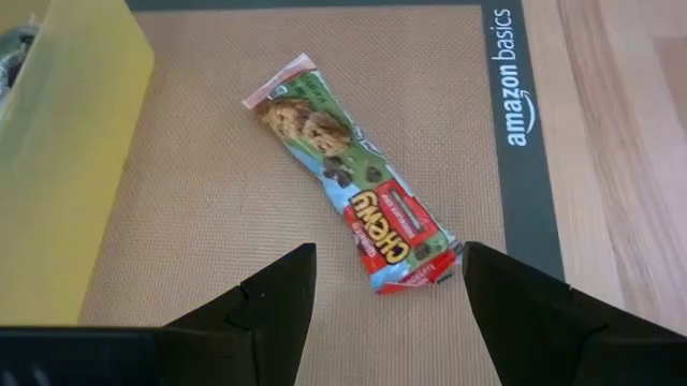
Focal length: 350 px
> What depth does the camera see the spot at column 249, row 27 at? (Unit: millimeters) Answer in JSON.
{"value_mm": 220}
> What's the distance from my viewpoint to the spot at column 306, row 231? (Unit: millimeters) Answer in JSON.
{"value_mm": 171}
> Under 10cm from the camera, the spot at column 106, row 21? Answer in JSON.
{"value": false}
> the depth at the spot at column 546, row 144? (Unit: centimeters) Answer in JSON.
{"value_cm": 17.8}
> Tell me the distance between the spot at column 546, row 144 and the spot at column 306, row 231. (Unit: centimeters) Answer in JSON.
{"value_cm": 13.1}
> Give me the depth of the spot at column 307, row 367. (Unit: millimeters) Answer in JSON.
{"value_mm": 150}
